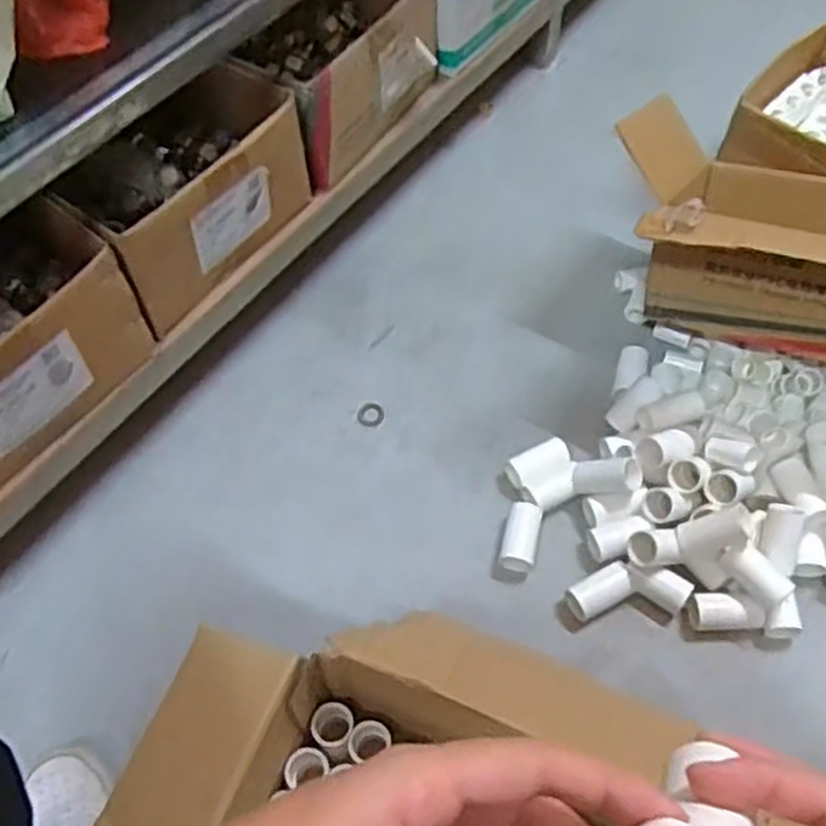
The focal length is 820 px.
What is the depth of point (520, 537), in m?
0.710
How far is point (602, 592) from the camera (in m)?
0.676
